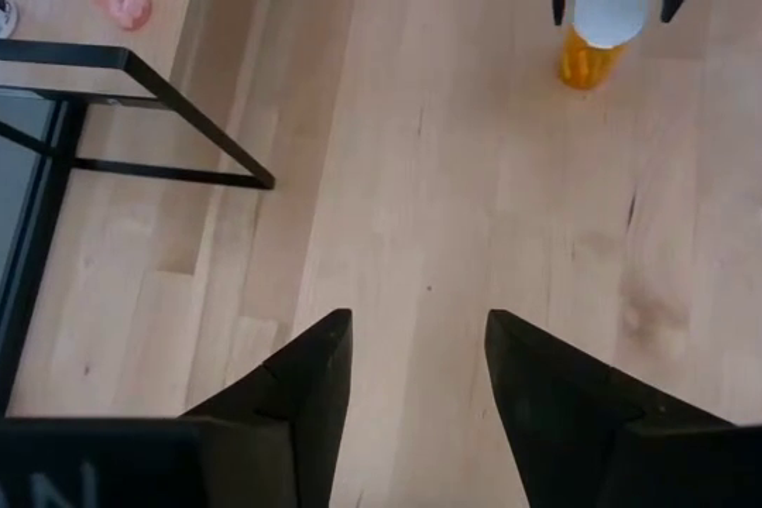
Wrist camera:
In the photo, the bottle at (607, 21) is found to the right of the gripper.
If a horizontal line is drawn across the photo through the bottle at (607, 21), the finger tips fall below it.
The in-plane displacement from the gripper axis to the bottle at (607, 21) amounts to 14.2 cm right and 10.1 cm up.
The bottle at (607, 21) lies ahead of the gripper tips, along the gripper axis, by 23.8 cm.
